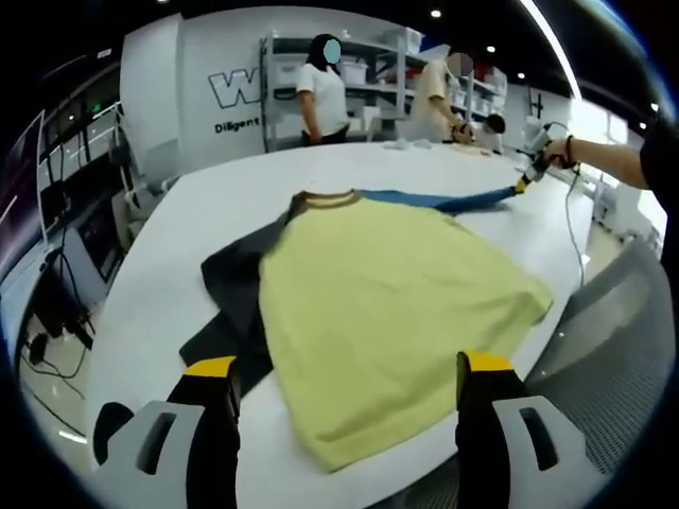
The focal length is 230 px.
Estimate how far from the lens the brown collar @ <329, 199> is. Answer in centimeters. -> ~45.0 centimeters.
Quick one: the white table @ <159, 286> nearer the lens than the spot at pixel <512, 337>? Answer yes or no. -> No.
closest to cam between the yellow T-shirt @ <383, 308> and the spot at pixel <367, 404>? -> The spot at pixel <367, 404>.
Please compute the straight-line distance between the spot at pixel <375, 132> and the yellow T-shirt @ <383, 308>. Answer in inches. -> ~78.8 inches.
